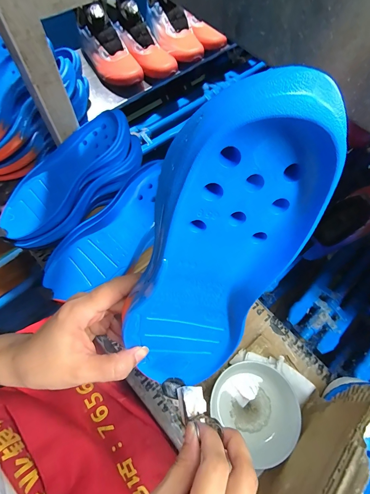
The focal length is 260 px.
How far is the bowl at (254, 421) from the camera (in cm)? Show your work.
Endpoints: (224, 370), (291, 453)
True size ≈ 14.0 cm
Apparent size = sqrt((291 - 224)^2 + (453 - 370)^2) = 107 px
Distance = focal length * true size / apparent size = 260 * 14.0 / 107 = 34.0 cm
